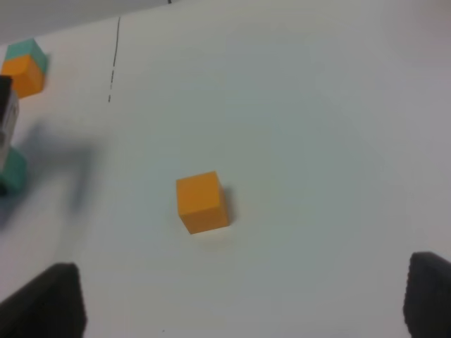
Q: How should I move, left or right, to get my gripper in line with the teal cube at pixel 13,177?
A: left
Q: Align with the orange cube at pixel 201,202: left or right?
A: left
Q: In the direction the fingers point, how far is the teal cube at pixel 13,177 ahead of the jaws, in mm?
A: 349 mm
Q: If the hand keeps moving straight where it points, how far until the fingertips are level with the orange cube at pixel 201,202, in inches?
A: 9.6 in
